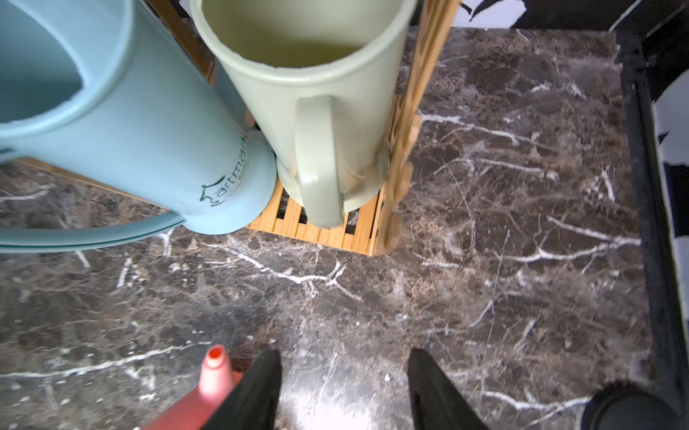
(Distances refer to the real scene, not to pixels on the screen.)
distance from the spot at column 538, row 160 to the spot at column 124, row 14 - 43.9 cm
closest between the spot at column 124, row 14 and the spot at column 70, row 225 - the spot at column 124, row 14
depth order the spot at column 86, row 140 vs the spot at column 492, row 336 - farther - the spot at column 492, row 336
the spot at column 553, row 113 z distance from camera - 34.5 cm
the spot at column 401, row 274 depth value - 31.7 cm
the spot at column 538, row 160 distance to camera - 33.5 cm
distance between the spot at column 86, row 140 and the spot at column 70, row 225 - 33.8 cm
